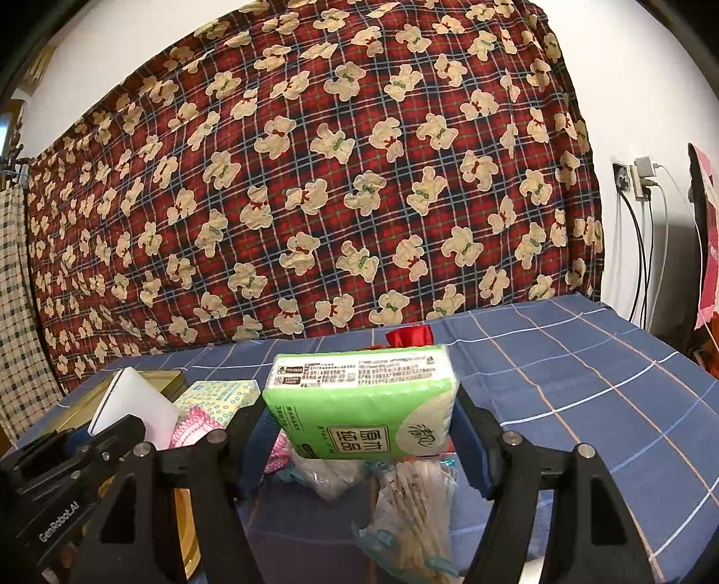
> closer one? pixel [363, 377] / pixel [171, 410]
Pixel [363, 377]
> closer one? pixel [430, 136] / the green tissue pack at [364, 404]
The green tissue pack at [364, 404]
> closer one? pixel [485, 121] / pixel [163, 317]
Pixel [485, 121]
> closer one? pixel [404, 166] / pixel [452, 352]
Pixel [452, 352]
